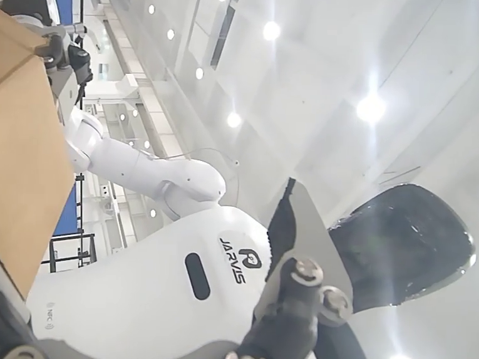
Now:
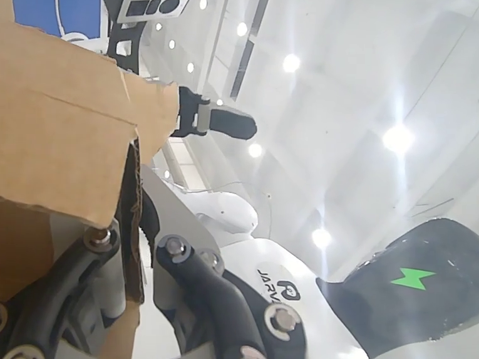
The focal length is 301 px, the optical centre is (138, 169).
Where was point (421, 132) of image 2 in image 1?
[393, 102]
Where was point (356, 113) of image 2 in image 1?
[332, 83]
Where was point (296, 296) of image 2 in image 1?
[257, 263]
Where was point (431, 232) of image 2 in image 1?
[396, 198]
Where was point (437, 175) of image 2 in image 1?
[407, 144]
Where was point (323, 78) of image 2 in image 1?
[302, 46]
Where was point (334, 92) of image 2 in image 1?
[312, 61]
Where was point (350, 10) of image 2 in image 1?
out of view
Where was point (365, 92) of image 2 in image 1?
[342, 62]
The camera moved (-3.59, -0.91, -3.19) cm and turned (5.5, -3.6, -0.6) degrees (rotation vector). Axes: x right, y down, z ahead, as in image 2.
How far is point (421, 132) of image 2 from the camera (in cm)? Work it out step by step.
Same point in image 1: (393, 102)
Lens distortion: too large to triangulate
Depth ~ 362.1 cm
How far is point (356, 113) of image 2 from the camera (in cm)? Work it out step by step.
Same point in image 1: (332, 83)
Lens distortion: too large to triangulate
Depth ~ 423.5 cm
